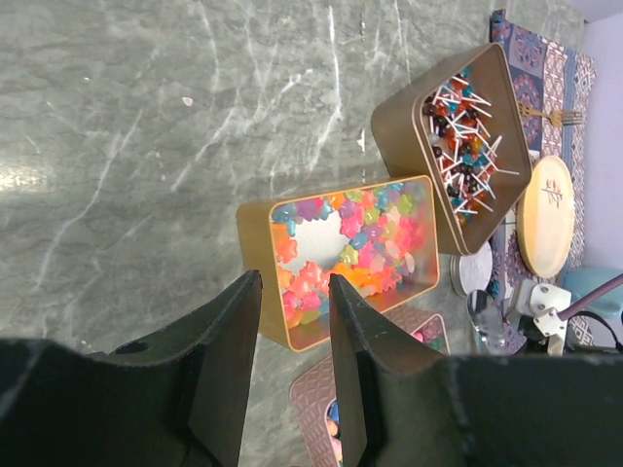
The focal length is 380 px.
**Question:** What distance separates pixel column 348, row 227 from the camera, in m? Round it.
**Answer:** 0.37

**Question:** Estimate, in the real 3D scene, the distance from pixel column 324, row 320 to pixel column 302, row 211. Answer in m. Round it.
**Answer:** 0.10

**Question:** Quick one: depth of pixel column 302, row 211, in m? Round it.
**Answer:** 0.32

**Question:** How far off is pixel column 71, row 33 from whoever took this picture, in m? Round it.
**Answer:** 0.23

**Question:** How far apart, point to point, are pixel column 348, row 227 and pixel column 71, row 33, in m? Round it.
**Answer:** 0.26

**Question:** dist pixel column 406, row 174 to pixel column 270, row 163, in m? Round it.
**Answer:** 0.15

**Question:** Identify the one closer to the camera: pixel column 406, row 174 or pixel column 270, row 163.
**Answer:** pixel column 270, row 163

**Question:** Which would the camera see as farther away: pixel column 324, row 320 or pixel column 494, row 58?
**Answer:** pixel column 494, row 58

